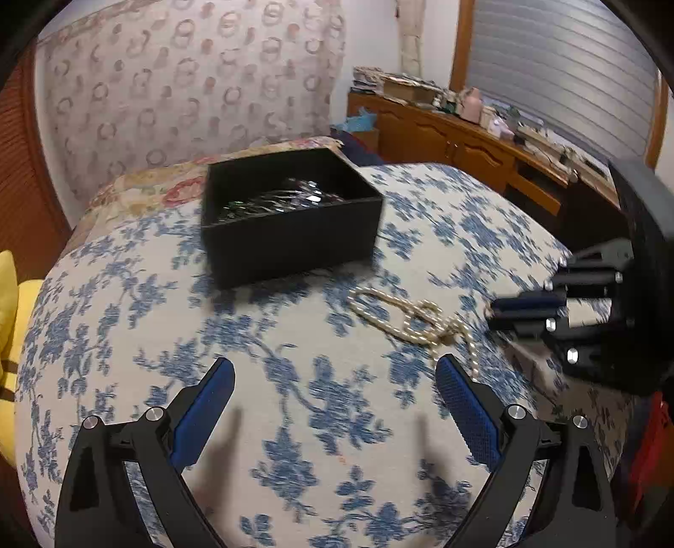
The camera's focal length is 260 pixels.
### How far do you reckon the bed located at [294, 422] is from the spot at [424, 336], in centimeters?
It comes to 10 centimeters.

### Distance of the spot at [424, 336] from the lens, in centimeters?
About 16 centimeters from the camera.

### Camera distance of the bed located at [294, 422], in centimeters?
Somewhere near 12 centimeters.

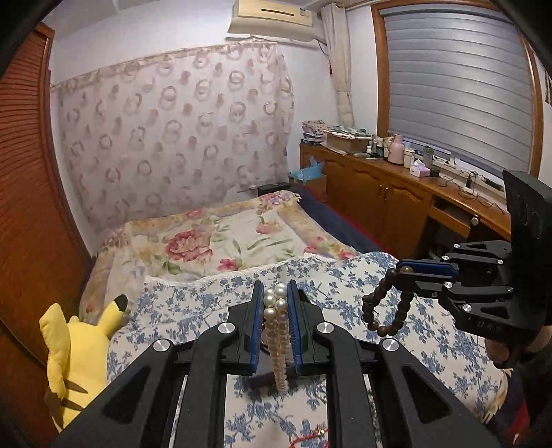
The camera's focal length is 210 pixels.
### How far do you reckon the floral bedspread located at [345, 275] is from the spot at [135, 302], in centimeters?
It comes to 70 centimeters.

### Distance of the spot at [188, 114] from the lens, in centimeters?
About 157 centimeters from the camera.

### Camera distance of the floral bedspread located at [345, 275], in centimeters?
Somewhere near 45 centimeters.

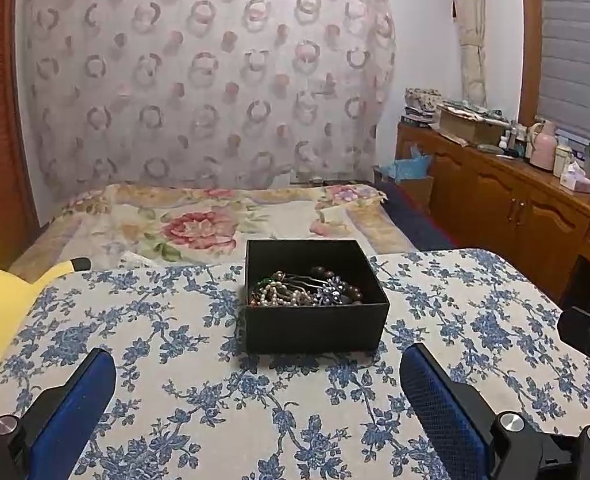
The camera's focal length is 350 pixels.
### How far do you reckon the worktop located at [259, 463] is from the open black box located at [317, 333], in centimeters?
It comes to 13 centimeters.

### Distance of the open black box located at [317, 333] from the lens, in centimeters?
About 31 centimeters from the camera.

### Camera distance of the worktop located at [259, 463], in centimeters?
Somewhere near 22 centimeters.

